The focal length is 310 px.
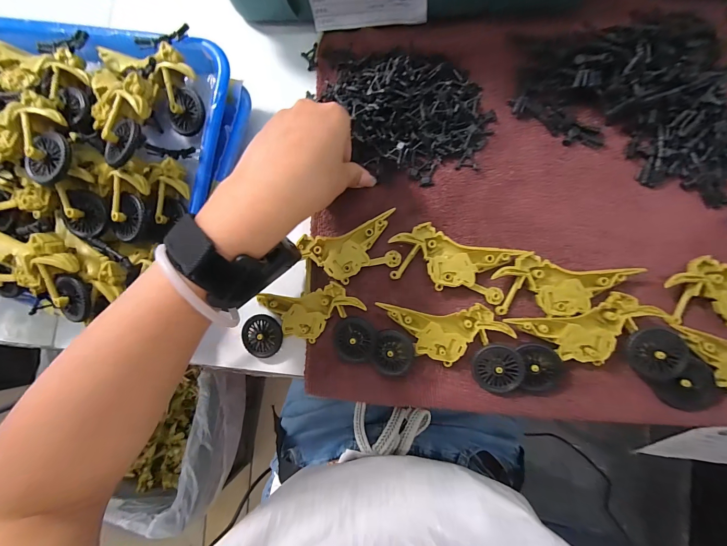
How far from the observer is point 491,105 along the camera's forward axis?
275mm

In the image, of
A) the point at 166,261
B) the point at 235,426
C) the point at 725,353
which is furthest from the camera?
the point at 235,426

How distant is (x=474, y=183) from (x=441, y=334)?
0.13 metres

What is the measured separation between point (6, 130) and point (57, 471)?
0.24m

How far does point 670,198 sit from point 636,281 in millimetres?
73

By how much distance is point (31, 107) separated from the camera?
22.2 cm

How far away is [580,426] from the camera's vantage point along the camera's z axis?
79.2 centimetres

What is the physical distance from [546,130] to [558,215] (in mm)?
75

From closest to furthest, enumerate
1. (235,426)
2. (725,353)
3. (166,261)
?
(166,261)
(725,353)
(235,426)

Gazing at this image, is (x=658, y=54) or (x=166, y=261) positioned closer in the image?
(x=166, y=261)

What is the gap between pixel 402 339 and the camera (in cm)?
25.5

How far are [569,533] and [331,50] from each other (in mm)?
1096

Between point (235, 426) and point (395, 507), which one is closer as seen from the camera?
point (395, 507)

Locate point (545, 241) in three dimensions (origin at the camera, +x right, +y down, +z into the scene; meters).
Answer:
(0.152, -0.026, 0.259)

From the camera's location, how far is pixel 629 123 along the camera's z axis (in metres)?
0.26

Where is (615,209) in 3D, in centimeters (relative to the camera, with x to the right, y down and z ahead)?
(20.7, -5.2, 25.4)

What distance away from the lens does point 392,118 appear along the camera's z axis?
0.27 metres

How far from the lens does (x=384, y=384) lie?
0.846ft

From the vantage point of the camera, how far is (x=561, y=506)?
76.5 cm

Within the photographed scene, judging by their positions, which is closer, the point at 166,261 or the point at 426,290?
the point at 166,261

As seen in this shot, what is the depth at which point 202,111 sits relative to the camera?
0.863 ft

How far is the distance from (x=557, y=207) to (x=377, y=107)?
0.17 metres

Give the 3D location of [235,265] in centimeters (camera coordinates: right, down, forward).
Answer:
(-7.2, -0.4, 17.5)
